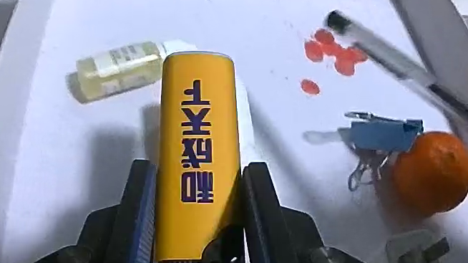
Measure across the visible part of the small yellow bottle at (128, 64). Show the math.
Actual span ≈ 2.2 cm
Endpoints: (123, 46), (136, 88)
Apparent span = √((136 - 123)² + (88 - 46)²) = 44 px
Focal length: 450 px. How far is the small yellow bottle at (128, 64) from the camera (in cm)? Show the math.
Depth = focal length · actual span / apparent span = 450 · 2.2 / 44 = 22.5 cm
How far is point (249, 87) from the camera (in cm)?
23.5
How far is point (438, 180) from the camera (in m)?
0.176
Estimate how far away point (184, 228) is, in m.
0.107
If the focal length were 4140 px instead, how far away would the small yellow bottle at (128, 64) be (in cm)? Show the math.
Depth = focal length · actual span / apparent span = 4140 · 2.2 / 44 = 207.0 cm
